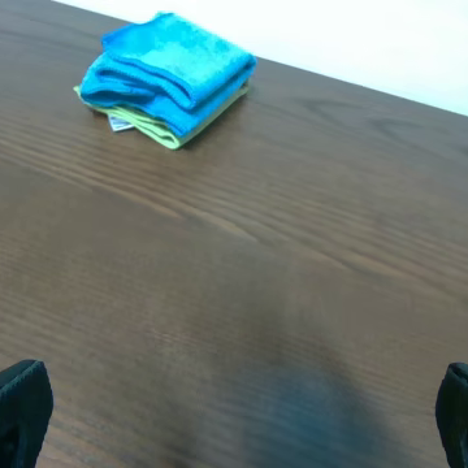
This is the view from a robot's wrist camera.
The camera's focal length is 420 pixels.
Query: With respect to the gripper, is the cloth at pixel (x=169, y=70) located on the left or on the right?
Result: Left.
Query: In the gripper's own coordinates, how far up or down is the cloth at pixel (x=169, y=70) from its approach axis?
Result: Up 4.0 centimetres.
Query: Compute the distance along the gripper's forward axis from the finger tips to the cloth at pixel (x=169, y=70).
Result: 30.5 centimetres.
